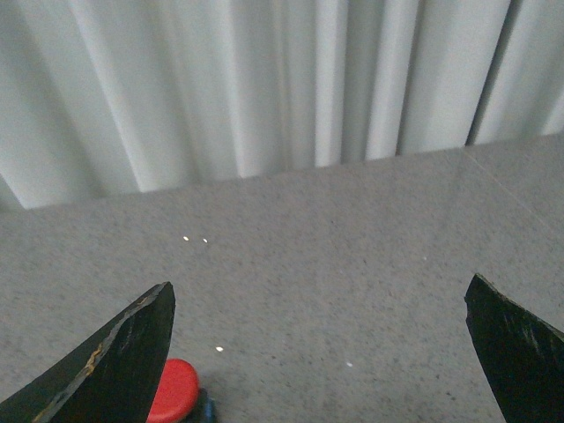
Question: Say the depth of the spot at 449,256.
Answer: Approximately 38.0 cm.

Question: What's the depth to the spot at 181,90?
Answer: Approximately 44.4 cm.

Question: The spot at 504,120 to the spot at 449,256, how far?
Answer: Approximately 31.5 cm.

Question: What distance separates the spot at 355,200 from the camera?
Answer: Approximately 46.8 cm.

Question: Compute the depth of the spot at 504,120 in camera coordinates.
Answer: Approximately 55.5 cm.

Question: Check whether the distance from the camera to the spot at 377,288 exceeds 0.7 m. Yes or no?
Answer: No.

